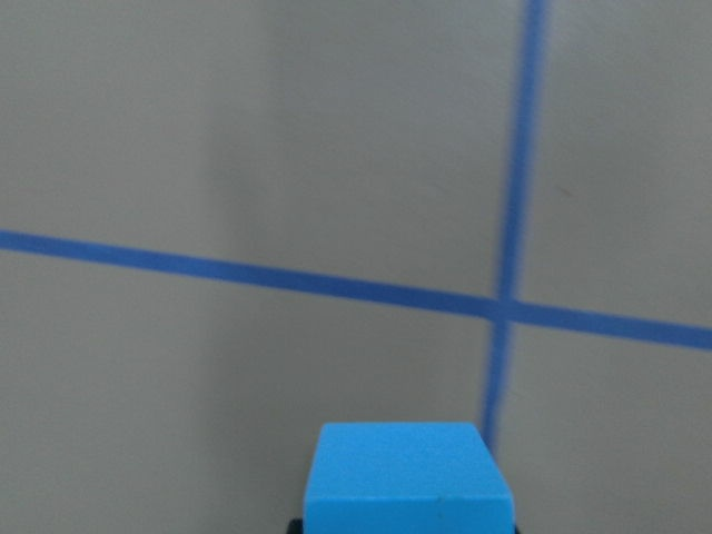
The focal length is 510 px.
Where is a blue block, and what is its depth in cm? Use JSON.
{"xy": [382, 477], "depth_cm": 13.2}
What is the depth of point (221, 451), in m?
0.270
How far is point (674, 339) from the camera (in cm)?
23.7
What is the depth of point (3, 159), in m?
0.269
